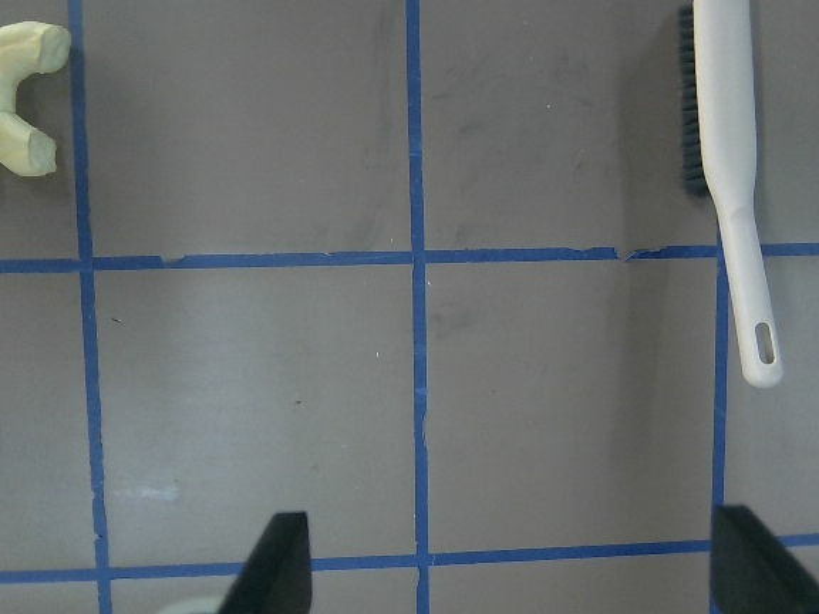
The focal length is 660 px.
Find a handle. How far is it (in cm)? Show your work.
Position in the image: (757, 333)
Edges: (737, 210), (765, 387)
Size in pixels = √((765 − 737)² + (387 − 210)²) = 179 px
True size ≈ 12.4 cm
Depth = focal length × true size / size in pixels = 660 × 12.4 / 179 = 45.7 cm
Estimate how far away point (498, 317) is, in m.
0.506
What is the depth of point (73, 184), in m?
0.477
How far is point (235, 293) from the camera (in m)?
0.491
